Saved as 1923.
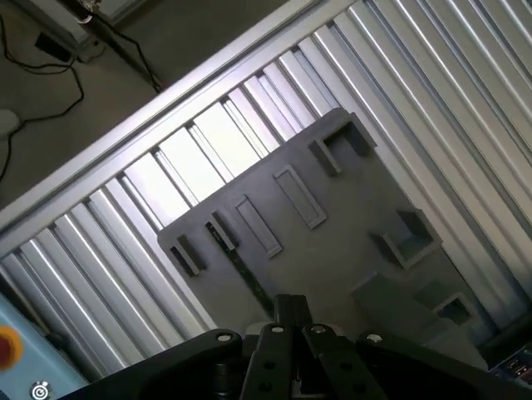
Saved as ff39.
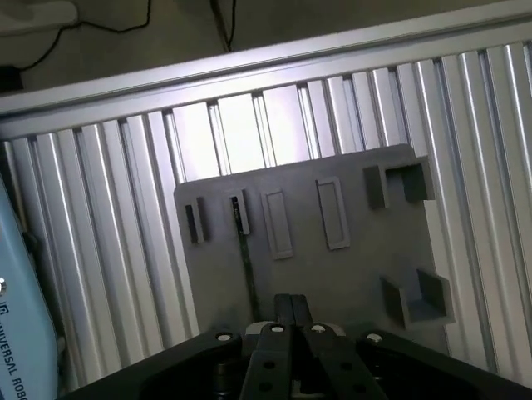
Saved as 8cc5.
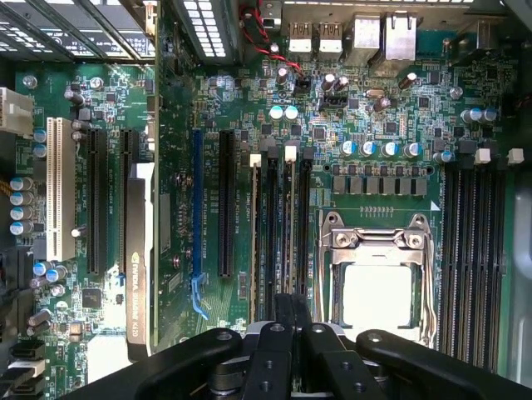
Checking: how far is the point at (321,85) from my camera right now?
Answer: 206 mm
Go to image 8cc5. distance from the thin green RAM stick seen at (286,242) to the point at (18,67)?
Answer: 202 mm
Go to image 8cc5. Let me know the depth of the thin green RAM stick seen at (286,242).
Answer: 207 mm
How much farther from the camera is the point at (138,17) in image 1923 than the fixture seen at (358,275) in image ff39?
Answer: 837 mm
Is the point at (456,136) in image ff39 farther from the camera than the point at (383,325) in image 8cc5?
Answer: yes
